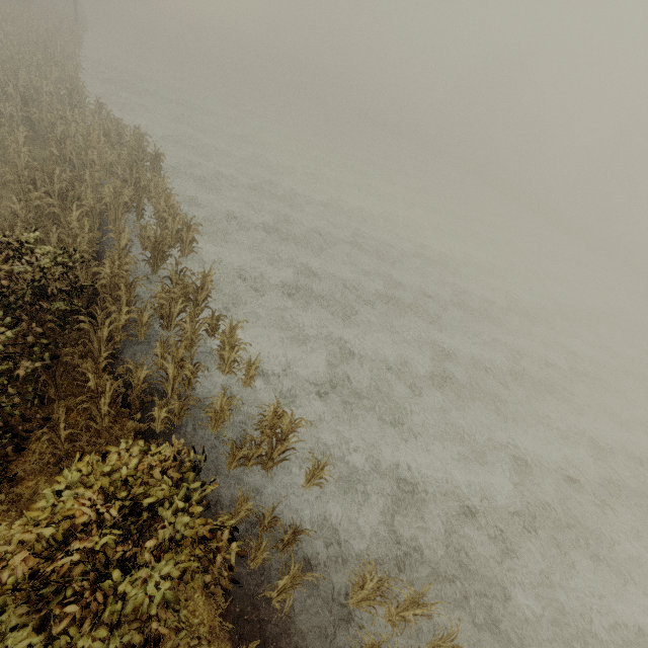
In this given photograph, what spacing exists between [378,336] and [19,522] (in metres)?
11.7

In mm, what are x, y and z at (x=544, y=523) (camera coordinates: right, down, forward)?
(6675, 6061, 9820)

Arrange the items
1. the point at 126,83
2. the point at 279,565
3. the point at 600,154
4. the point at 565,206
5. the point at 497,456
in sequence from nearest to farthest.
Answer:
1. the point at 279,565
2. the point at 497,456
3. the point at 126,83
4. the point at 600,154
5. the point at 565,206

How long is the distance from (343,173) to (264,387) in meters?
27.1

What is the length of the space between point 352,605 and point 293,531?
6.60 feet

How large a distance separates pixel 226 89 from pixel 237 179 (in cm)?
2966

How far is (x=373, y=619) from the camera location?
6.66m

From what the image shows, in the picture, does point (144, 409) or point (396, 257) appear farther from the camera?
point (396, 257)

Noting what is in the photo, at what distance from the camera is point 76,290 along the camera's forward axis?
750cm

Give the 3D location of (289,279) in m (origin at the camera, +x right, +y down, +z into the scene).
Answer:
(-1.56, -1.97, 14.51)

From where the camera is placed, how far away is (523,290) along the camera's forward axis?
80.1 feet

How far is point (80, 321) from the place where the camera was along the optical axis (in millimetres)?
8414

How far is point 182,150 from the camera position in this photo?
21172 millimetres

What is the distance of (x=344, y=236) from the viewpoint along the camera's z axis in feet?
65.7

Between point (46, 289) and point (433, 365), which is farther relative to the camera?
point (433, 365)

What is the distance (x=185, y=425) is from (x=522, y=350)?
1678 cm

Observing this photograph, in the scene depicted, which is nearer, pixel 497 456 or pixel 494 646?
pixel 494 646

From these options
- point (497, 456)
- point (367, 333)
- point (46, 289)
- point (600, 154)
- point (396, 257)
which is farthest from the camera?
point (600, 154)

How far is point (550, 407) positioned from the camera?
14.4 metres

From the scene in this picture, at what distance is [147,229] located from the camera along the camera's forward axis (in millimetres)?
11938

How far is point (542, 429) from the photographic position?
13039 mm

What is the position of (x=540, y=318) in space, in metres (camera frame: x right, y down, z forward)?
(14.23, -0.37, 21.33)
